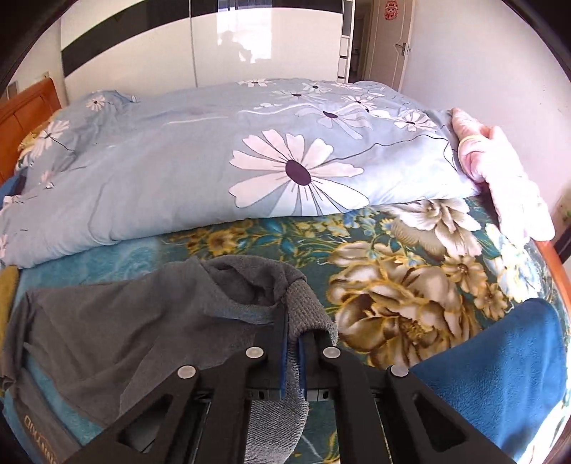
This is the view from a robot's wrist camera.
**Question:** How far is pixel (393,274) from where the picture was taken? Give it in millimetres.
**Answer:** 257 mm

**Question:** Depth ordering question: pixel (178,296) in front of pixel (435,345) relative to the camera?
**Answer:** Yes

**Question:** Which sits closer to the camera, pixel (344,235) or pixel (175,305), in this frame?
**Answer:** Pixel (175,305)

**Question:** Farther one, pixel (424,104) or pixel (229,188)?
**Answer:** Pixel (424,104)

